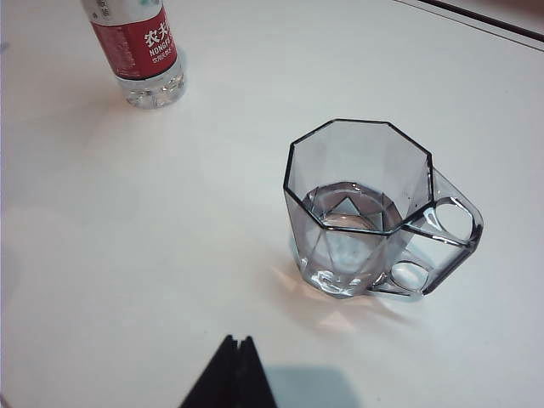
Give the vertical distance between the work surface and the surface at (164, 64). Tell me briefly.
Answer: The surface at (164, 64) is 1.6 inches above the work surface.
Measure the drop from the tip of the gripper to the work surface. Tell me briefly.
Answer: To bring its tips level with the work surface, the hand must descend 6.4 inches.
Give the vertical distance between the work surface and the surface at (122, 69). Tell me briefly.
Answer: Relative to the work surface, the height of the surface at (122, 69) is 1.8 inches.
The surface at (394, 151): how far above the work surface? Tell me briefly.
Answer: The surface at (394, 151) is 3.6 inches above the work surface.
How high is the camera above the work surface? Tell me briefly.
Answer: The camera is 10.3 inches above the work surface.
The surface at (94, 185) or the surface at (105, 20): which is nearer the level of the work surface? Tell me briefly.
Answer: The one that's lower is the surface at (94, 185).
